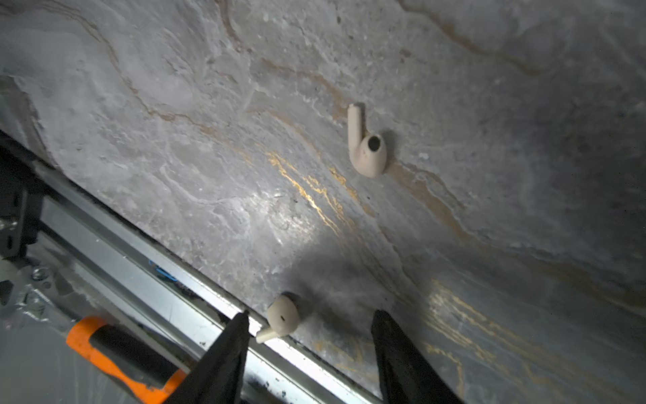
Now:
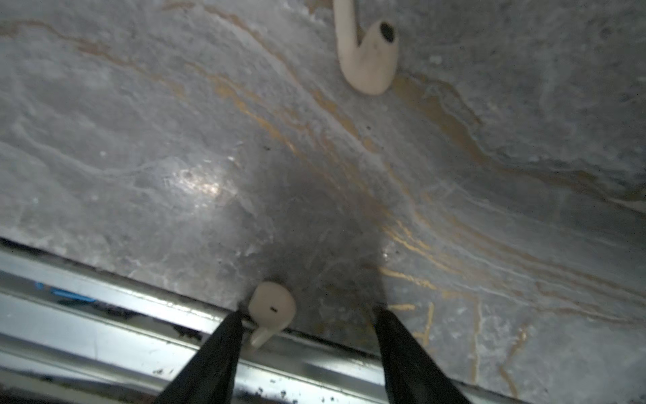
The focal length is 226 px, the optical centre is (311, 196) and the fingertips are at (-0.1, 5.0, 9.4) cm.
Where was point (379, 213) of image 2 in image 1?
[372, 263]
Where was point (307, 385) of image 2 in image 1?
[302, 393]
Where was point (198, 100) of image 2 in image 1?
[258, 165]
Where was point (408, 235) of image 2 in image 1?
[396, 287]
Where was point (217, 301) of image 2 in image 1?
[249, 302]
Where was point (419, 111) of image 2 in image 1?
[409, 191]
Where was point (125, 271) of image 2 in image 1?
[197, 265]
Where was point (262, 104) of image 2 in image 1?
[296, 172]
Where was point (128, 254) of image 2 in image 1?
[201, 254]
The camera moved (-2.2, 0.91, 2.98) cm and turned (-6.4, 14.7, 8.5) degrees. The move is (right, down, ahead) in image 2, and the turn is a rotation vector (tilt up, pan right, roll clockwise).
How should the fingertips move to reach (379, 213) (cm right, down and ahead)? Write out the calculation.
In image 1: (372, 263)
Lens distortion: small
Without the rotation = (372, 263) rotated by (6.4, -14.7, -8.5) degrees = (319, 229)
Parallax in x = 319 - 379 = -60 px
Pixels from centre = 319 - 311 = 8 px
Depth = (focal length * move right - pixels from centre * move ahead) / parallax = (226 * (-2.2) - 8 * 2.98) / (-60) = (-497.2 - 23.84) / (-60) = -521.04 / (-60) = 8.7 cm
Right of the camera = (x - centre x) * depth / focal length = (379 - 311) * 8.7 / 226 = 2.6 cm
Down from the camera = (y - centre y) * depth / focal length = (213 - 196) * 8.7 / 226 = 0.7 cm
Offset = (right, down, depth) - fingertips = (2.6, 0.7, 8.7) - (-0.1, 5.0, 9.4) = (2.7, -4.3, -0.7) cm
Would the fingertips close on that exact spot? no
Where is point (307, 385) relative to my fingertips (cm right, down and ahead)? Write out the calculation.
In image 1: (302, 393)
Lens distortion: small
Without the rotation = (302, 393) rotated by (6.4, -14.7, -8.5) degrees = (272, 360)
Parallax in x = 272 - 307 = -35 px
Pixels from centre = 272 - 311 = -39 px
Depth = (focal length * move right - pixels from centre * move ahead) / parallax = (226 * (-2.2) - (-39) * 2.98) / (-35) = (-497.2 - (-116.22)) / (-35) = -380.98 / (-35) = 10.9 cm
Right of the camera: about -0.2 cm
Down from the camera: about 8.6 cm
Offset = (right, down, depth) - fingertips = (-0.2, 8.6, 10.9) - (-0.1, 5.0, 9.4) = (-0.1, 3.6, 1.5) cm
Would the fingertips close on that exact spot? no
